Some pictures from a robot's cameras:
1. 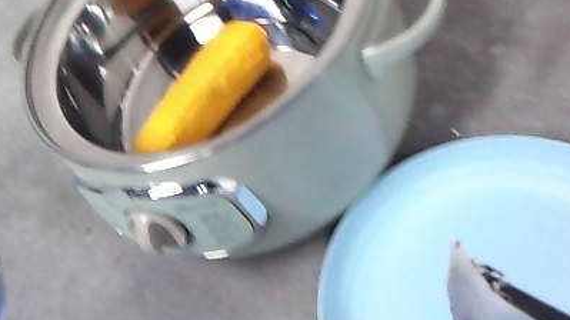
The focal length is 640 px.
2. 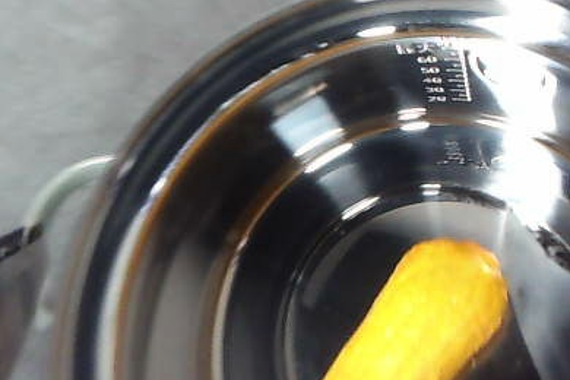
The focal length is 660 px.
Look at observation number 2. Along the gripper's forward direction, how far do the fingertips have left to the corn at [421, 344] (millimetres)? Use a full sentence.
The fingertips would come level with the corn at [421, 344] after a forward move of 72 millimetres.
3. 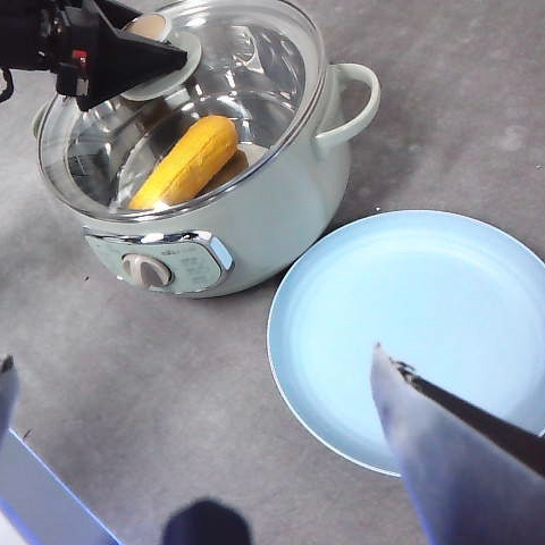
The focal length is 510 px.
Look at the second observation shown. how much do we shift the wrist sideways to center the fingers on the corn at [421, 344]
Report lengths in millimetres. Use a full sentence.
Compared with the fingertips, the corn at [421, 344] sits off to the side by 50 millimetres to the right.
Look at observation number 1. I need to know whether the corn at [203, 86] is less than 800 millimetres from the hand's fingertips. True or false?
True.
